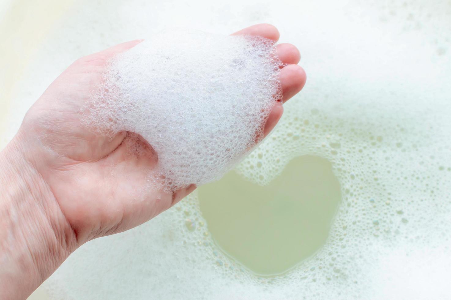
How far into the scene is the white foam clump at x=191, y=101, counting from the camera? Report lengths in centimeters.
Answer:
29.7
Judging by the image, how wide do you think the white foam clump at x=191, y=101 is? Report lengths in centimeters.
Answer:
11.4
